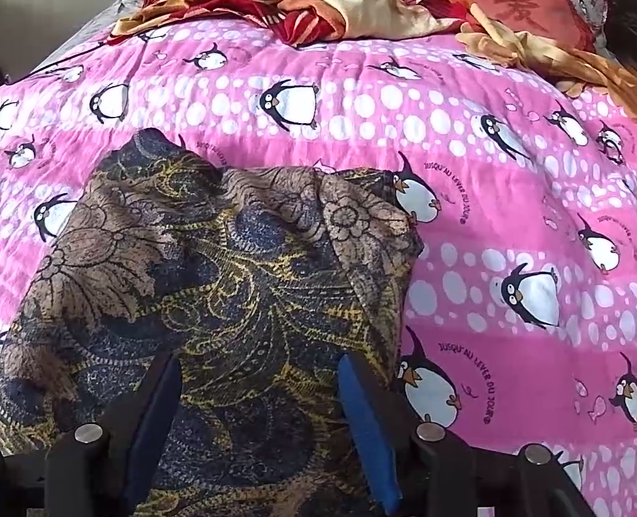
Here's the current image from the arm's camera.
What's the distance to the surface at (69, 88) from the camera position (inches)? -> About 13.2 in.
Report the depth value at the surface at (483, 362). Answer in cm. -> About 20.9 cm.
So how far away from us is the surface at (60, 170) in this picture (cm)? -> About 29.0 cm.
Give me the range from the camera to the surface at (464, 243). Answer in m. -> About 0.253 m.
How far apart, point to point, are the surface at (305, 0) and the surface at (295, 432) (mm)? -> About 434 mm.
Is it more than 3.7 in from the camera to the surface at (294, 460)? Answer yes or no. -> Yes.
